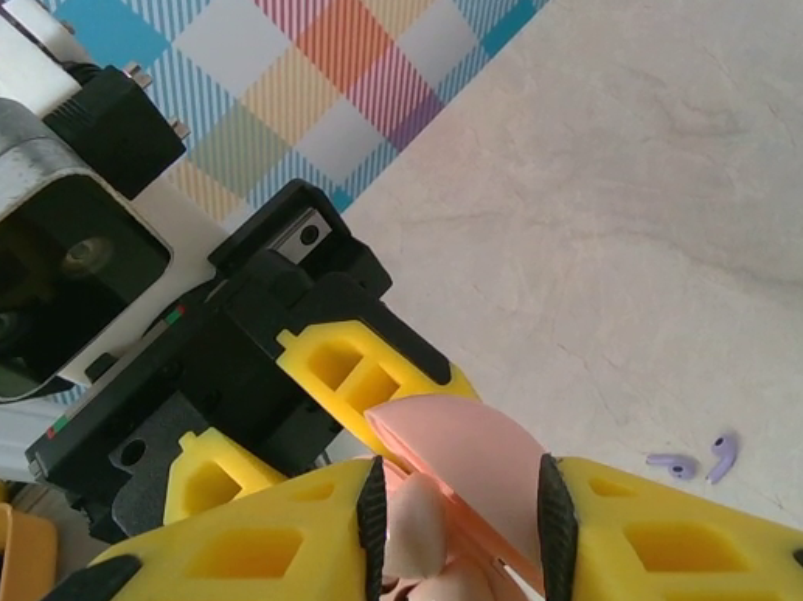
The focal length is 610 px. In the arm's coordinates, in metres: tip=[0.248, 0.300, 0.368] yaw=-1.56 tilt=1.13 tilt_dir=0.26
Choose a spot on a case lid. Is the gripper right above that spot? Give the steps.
Case lid: pixel (466, 463)
Where the gripper would land: (475, 496)
Offset right in the image: about -0.001 m
Offset up in the image: about 0.006 m
Image right, in the arm's axes = (cos(yaw), sin(yaw)) = (cos(-1.56), sin(-1.56)) = (0.011, -1.000)
Image up, in the arm's axes = (-sin(yaw), cos(yaw)) = (1.000, 0.011)
Move = offset right * image right + offset up * image up = -0.001 * (0.011, -1.000) + 0.006 * (1.000, 0.011) = (0.006, 0.001) m
Goal = tip + move = (0.248, 0.300) + (0.006, 0.001) = (0.254, 0.301) m
Length of the move = sqrt(0.006^2 + 0.001^2) = 0.006 m
Lined up (within 0.02 m)? 0.006 < 0.02, so yes
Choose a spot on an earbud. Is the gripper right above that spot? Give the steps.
Earbud: pixel (415, 530)
Where the gripper would land: (475, 496)
Offset right in the image: about -0.012 m
Offset up in the image: about -0.003 m
Image right, in the arm's axes = (cos(yaw), sin(yaw)) = (cos(-1.56), sin(-1.56)) = (0.011, -1.000)
Image up, in the arm's axes = (-sin(yaw), cos(yaw)) = (1.000, 0.011)
Move = offset right * image right + offset up * image up = -0.012 * (0.011, -1.000) + (-0.003) * (1.000, 0.011) = (-0.003, 0.012) m
Goal = tip + move = (0.248, 0.300) + (-0.003, 0.012) = (0.245, 0.312) m
Length of the move = sqrt((-0.003)^2 + 0.012^2) = 0.012 m
Lined up (within 0.02 m)? 0.012 < 0.02, so yes
